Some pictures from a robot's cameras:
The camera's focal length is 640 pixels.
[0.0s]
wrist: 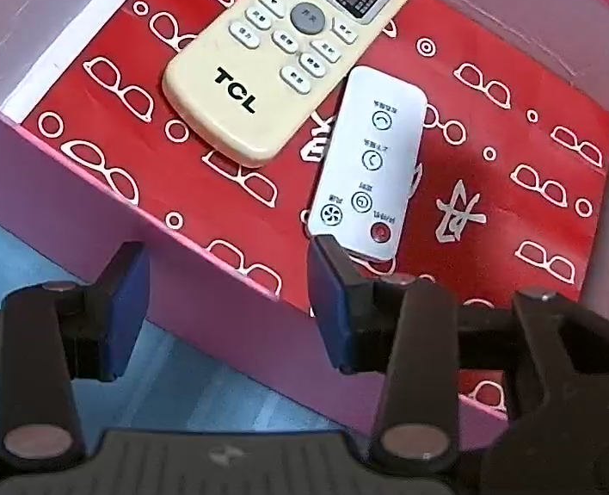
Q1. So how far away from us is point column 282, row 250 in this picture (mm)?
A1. 247

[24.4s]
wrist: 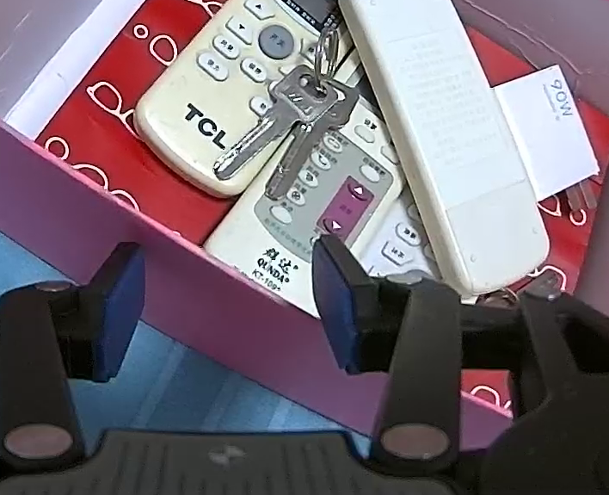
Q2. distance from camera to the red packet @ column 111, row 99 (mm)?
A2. 237

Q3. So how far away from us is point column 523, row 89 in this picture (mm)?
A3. 281

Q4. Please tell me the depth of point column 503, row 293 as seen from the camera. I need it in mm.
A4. 273

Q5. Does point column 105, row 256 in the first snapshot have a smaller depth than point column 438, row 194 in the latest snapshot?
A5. yes

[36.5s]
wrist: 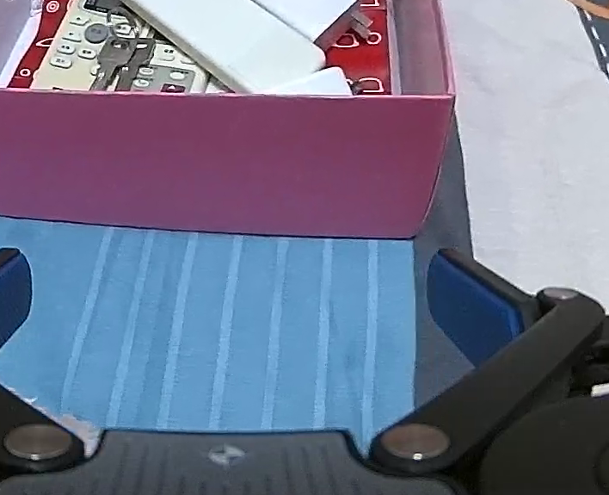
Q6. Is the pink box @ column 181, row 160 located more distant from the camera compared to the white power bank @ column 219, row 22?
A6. no

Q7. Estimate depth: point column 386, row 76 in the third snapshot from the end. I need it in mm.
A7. 275

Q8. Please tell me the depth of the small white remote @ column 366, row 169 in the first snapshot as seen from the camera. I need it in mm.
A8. 262

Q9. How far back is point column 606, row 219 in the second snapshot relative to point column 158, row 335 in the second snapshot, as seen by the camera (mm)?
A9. 67

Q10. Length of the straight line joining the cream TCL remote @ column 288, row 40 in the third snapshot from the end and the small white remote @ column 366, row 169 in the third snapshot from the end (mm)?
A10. 63

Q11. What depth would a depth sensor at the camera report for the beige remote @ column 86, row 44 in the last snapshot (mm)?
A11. 369

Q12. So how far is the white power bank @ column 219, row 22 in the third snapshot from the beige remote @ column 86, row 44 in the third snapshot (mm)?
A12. 87

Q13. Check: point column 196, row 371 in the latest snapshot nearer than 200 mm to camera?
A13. no

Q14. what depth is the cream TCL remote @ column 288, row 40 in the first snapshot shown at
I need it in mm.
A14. 259

